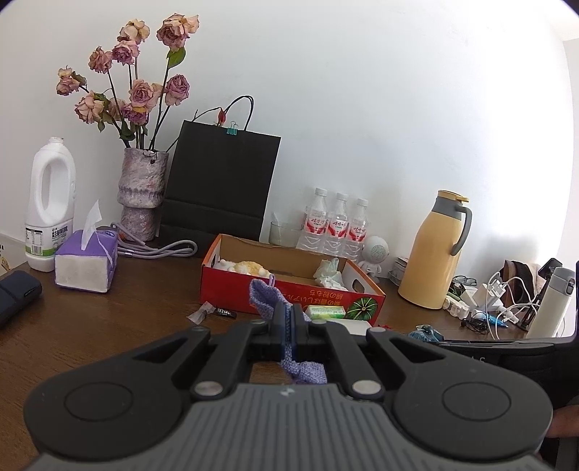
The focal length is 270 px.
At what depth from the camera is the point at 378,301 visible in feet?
1.549

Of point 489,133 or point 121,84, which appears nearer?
point 121,84

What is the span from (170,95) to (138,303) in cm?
44.5

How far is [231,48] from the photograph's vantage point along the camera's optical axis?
625mm

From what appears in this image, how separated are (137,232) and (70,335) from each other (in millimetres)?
421

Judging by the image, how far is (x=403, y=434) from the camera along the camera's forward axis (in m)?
0.042

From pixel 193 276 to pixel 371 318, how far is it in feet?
1.196

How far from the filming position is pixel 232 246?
641mm

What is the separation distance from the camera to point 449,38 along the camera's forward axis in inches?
25.95

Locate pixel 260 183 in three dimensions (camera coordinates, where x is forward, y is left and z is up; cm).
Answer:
(62.8, 6.6, 14.0)

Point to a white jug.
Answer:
(50, 214)

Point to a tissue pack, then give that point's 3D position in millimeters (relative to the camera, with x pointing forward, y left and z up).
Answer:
(87, 260), at (336, 314, -27)

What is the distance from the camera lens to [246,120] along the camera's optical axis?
0.686 m

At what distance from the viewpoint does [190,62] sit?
0.621 meters

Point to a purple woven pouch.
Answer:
[265, 295]

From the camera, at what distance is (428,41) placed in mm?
663

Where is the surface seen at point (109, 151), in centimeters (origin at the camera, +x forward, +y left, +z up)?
(64.1, 53.1, 26.9)

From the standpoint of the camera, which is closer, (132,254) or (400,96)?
(132,254)

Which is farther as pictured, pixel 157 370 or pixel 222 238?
pixel 222 238

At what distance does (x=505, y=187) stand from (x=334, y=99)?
800mm
